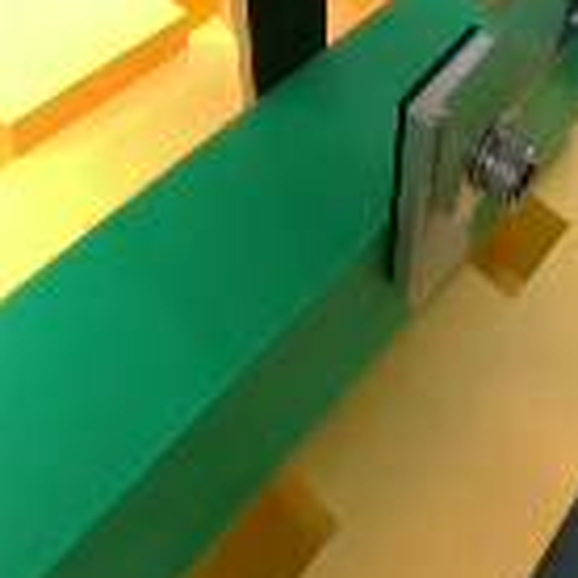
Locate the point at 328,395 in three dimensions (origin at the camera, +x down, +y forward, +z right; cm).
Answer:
(1.7, 13.6, 0.8)

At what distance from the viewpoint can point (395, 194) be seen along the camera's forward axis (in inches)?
4.73

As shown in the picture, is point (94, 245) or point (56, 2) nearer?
point (94, 245)

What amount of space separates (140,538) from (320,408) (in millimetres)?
46

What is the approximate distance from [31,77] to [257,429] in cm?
13.9

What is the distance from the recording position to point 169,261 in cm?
11.7

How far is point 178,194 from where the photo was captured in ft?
0.411

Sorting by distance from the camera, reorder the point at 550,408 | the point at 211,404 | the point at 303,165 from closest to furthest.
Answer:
1. the point at 211,404
2. the point at 303,165
3. the point at 550,408

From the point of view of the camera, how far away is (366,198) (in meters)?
0.124

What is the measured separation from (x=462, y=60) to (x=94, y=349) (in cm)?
7.0

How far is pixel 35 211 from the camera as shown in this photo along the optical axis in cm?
19.6

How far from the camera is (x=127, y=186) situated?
203 millimetres

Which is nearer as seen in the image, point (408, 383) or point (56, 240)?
point (408, 383)

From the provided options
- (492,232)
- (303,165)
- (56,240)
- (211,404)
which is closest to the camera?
(211,404)

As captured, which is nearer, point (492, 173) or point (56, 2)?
point (492, 173)

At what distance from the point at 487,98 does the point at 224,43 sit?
0.152 meters

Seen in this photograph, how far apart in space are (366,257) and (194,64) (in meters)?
0.135

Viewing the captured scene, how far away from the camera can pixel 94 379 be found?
0.104 metres

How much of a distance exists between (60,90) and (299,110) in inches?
4.09

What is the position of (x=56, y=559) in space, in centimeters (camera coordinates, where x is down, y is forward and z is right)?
(2.8, 8.9, -3.2)

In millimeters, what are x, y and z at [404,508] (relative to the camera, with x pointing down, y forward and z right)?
(37, 143, 26)

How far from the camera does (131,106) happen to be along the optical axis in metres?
0.222

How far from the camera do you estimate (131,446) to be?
3.83 inches
